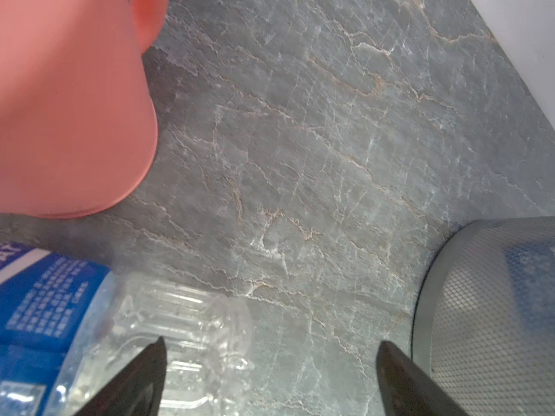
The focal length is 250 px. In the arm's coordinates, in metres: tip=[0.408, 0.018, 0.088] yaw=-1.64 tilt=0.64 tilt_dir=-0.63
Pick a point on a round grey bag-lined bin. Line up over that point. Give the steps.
Round grey bag-lined bin: pixel (514, 327)
Spot straight below the gripper: (222, 306)
Error right in the picture: about 0.169 m
Error up in the picture: about -0.011 m
Picture right, in the arm's axes = (cos(yaw), sin(yaw)) = (cos(-1.64), sin(-1.64)) = (-0.069, -0.998)
Picture up, in the arm's axes = (-sin(yaw), cos(yaw)) = (0.998, -0.069)
Move = error right * picture right + error up * picture up = 0.169 * (-0.069, -0.998) + (-0.011) * (0.998, -0.069) = (-0.023, -0.168) m
Target = tip + move = (0.408, 0.018) + (-0.023, -0.168) = (0.385, -0.150) m
Length of the move = sqrt((-0.023)^2 + (-0.168)^2) = 0.170 m
Lined up already (within 0.02 m)? 0.170 >= 0.02, so no
